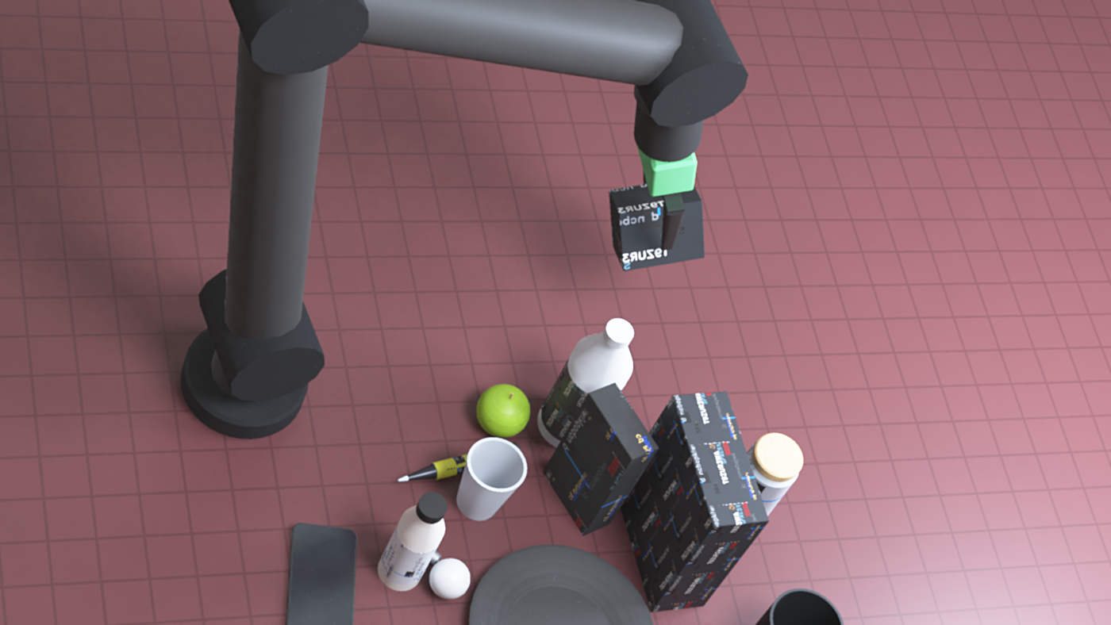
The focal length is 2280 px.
<question>The box at 647,228 closer than 200 cm to the lens? Answer yes or no.</question>
<answer>No</answer>
<question>I want to know how far the bottle at 413,542 is from the camera.</question>
<answer>233 cm</answer>
<question>In this photo, does pixel 318,570 lie less than 160 cm from the point the shot was taken from? Answer yes or no.</question>
<answer>No</answer>
<question>the camera and pixel 614,620 more than 310 cm apart? Answer yes or no.</question>
<answer>No</answer>
<question>Of the two, pixel 938,92 and pixel 643,130, which is closest to the camera?</question>
<answer>Pixel 643,130</answer>
<question>closest to cam between pixel 982,362 and pixel 201,390?</question>
<answer>Pixel 201,390</answer>
